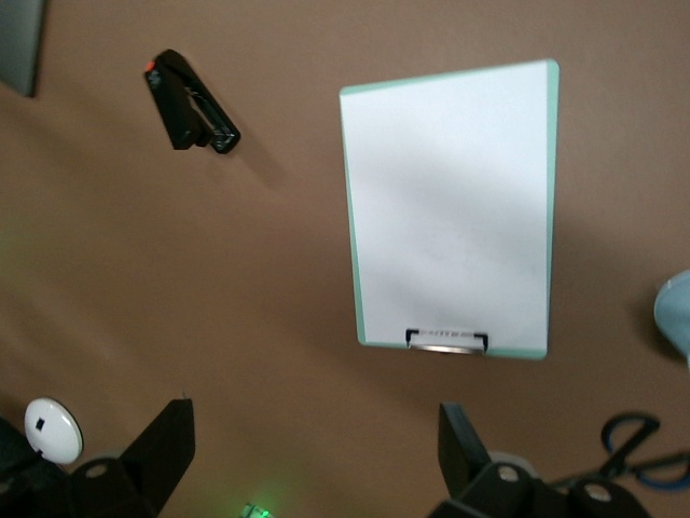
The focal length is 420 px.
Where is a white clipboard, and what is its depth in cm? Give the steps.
Location: (451, 151)
Edge pixels: (449, 73), (449, 351)
Size in pixels = 351 - 73 = 278 px
Real size ≈ 30.7 cm
Depth = focal length · real size / size in pixels = 420 · 30.7 / 278 = 46.4 cm
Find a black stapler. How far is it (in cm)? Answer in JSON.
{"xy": [176, 86], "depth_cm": 47.5}
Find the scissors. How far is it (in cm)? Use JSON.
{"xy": [617, 466], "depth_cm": 46.4}
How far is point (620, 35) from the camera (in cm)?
37.3
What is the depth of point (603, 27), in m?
0.375
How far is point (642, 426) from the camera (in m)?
0.447
